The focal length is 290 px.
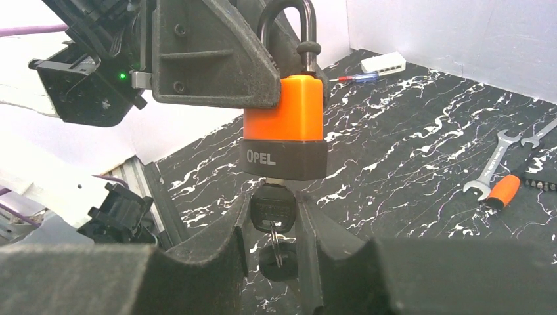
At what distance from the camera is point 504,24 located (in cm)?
55.0

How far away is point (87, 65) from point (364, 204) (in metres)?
0.420

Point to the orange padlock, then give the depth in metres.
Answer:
(284, 125), 0.115 metres

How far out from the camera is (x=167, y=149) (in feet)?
2.453

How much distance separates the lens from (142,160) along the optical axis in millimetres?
750

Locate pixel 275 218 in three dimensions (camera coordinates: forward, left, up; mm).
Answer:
(128, 2, -26)

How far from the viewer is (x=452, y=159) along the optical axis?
19.81 inches

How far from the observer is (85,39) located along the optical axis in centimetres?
22.0

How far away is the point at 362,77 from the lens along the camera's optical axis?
0.749 meters

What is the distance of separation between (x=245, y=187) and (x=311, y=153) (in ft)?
1.560

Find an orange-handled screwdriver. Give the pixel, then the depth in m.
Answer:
(504, 190), 0.412 m

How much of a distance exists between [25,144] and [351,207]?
0.476 meters

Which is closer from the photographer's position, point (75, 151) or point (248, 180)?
point (248, 180)

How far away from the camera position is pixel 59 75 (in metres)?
0.231

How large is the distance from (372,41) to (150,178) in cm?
73.4

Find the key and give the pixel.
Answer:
(270,209)

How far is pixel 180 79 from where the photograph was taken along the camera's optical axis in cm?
15.5

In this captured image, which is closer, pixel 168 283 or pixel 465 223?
pixel 168 283

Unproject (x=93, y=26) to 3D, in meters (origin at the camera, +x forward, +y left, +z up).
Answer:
(0.219, 0.144, 0.104)

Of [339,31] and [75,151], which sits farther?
[339,31]
